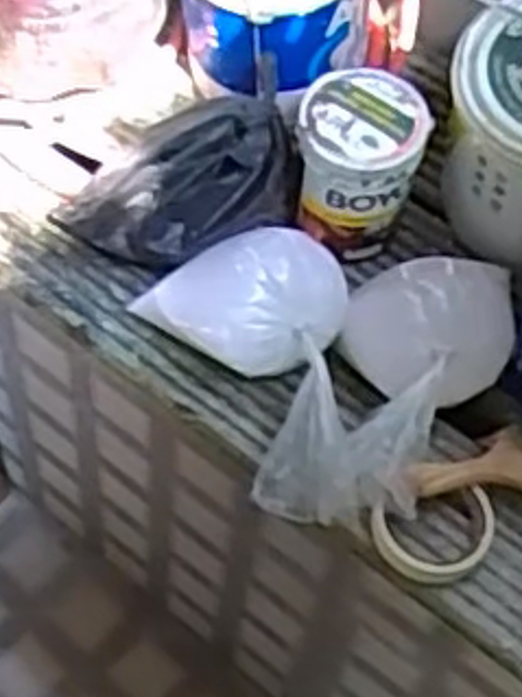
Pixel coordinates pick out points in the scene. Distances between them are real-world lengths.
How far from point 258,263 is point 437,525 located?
259 mm

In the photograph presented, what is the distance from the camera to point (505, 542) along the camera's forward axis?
1.059m

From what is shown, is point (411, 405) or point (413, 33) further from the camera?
point (413, 33)

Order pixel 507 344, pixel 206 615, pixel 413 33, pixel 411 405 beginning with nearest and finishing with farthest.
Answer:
pixel 411 405 → pixel 507 344 → pixel 413 33 → pixel 206 615

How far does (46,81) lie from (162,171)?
0.157m

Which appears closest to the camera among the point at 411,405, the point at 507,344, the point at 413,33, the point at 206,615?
the point at 411,405

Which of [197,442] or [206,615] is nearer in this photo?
[197,442]

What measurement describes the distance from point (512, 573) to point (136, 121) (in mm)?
558

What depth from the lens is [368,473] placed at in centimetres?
98.9

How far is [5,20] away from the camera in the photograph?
1.082 meters

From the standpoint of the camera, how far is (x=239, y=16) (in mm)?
1110

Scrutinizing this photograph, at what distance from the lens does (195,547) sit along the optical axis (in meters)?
1.348

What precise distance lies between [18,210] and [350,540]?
427mm

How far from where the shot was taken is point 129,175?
1093mm

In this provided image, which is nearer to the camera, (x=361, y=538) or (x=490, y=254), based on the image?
(x=361, y=538)

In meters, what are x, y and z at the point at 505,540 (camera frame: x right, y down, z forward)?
(0.197, 0.155, 1.060)

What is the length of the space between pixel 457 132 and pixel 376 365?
0.204m

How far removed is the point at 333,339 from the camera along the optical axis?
3.575ft

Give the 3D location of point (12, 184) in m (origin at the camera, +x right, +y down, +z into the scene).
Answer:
(-0.234, -0.154, 1.179)

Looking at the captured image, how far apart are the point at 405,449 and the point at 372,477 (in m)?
0.033

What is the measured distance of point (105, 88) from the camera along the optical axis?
1.181 m

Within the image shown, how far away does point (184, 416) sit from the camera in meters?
1.123

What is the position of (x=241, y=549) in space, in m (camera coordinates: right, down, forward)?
(-0.020, 0.192, 1.230)
